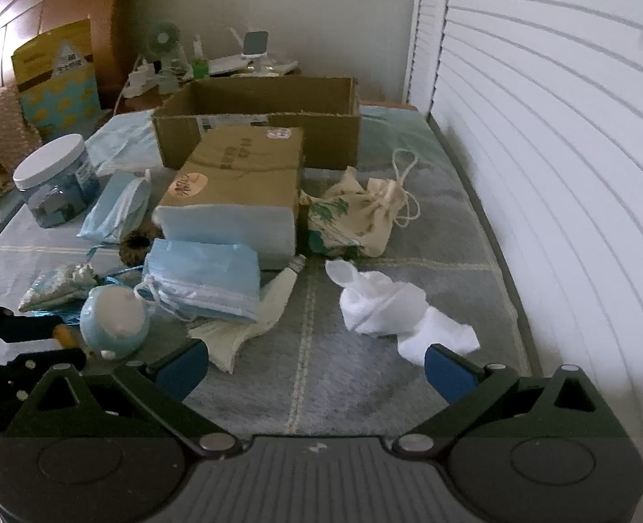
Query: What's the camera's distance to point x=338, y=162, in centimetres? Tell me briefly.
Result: Roughly 34.3 cm from the viewpoint.
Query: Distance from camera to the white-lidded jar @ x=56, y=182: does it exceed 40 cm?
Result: Nope
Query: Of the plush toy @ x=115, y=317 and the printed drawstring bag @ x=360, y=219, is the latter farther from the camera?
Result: Yep
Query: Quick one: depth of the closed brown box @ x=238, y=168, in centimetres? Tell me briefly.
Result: 23.7 cm or so.
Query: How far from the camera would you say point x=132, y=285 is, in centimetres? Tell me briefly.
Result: Approximately 23.5 cm.
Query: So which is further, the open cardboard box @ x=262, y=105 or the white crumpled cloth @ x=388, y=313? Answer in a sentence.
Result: That's the open cardboard box.
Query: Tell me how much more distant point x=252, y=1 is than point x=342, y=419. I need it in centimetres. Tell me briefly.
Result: 61.1 cm, approximately.
